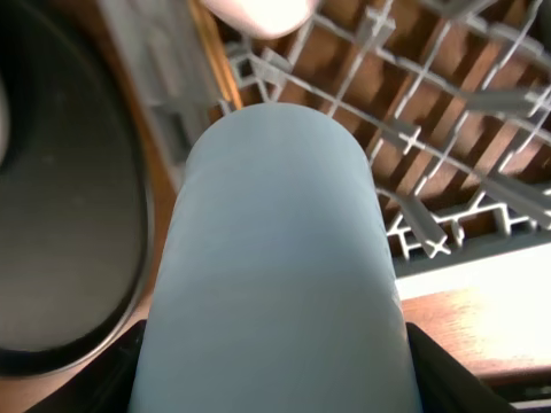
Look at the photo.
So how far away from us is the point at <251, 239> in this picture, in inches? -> roughly 3.0 inches
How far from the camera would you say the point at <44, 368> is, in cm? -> roughly 34.8 centimeters
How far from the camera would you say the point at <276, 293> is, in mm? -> roughly 70 millimeters
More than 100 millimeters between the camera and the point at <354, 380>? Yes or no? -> no
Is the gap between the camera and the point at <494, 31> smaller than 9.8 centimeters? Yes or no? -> no
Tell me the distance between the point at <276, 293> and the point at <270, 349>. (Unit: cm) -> roughly 1.0 centimeters
